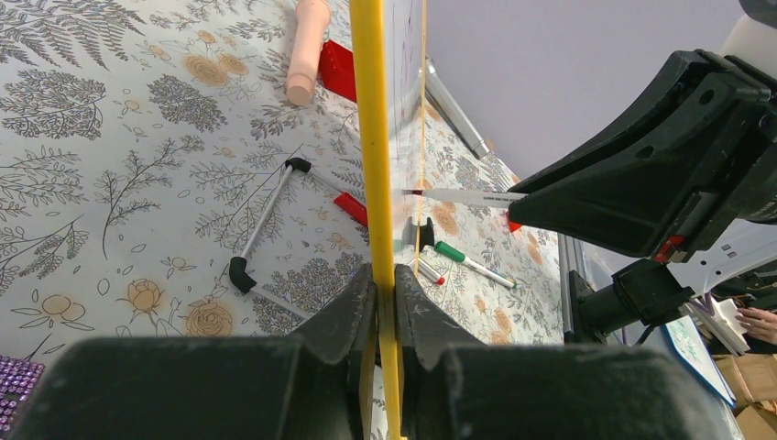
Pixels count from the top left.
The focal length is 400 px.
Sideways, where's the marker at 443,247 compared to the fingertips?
Best guess: 2.5 inches right.
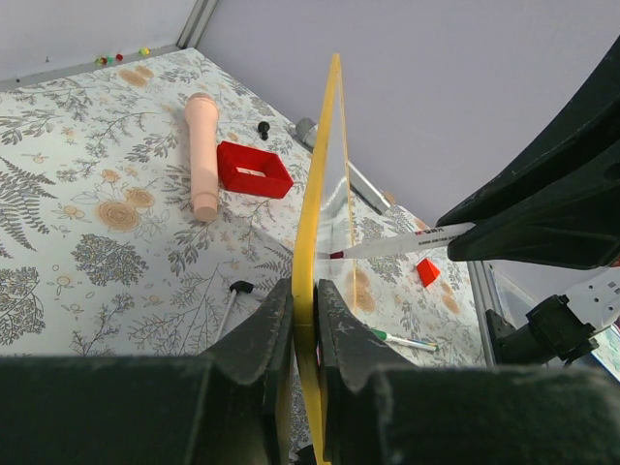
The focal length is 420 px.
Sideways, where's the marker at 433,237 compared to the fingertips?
Best guess: 2.5 inches right.
